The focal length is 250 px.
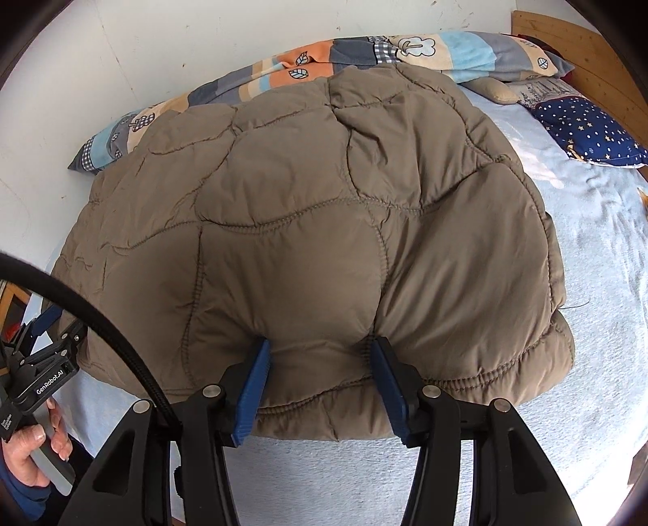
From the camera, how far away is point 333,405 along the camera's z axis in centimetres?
9.0

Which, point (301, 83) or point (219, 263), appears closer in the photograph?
point (219, 263)

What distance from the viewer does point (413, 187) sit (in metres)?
0.116

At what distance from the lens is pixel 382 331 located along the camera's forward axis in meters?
0.100

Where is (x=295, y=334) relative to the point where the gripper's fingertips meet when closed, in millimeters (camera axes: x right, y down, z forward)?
(-11, -14, -32)

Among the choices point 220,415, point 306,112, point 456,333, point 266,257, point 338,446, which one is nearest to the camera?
point 220,415

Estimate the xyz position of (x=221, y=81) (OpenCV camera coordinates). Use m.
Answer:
(-0.298, -0.593, 0.531)

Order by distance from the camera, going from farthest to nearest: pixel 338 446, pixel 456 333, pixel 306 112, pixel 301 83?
pixel 301 83
pixel 306 112
pixel 338 446
pixel 456 333

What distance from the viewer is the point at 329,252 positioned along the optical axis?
0.339 ft

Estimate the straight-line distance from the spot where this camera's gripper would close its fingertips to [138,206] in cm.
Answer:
15.6

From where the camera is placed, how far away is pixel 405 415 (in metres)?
0.064

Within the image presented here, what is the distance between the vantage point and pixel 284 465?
5.10 inches

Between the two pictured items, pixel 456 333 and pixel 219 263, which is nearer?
pixel 456 333

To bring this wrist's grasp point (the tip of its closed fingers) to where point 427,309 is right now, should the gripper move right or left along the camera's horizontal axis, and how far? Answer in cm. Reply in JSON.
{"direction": "right", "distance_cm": 4.2}

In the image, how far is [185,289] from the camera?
11.0 centimetres

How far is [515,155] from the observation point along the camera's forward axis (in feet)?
0.359

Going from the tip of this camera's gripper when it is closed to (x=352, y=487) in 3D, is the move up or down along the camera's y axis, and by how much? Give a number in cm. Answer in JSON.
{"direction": "down", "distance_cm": 9.6}

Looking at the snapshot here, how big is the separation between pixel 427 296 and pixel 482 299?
0.023 m

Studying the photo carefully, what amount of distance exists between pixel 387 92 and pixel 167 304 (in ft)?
0.660

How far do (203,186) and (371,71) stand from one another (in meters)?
0.170

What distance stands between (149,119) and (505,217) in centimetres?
97.7

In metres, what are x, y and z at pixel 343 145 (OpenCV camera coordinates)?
(0.014, -0.078, 0.130)

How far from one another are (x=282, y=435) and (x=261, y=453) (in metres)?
0.064

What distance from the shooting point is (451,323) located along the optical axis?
86 mm

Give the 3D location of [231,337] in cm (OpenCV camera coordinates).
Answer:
(-4.0, 2.6, 10.4)

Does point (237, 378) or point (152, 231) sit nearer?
point (237, 378)

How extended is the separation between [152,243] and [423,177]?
0.157 m
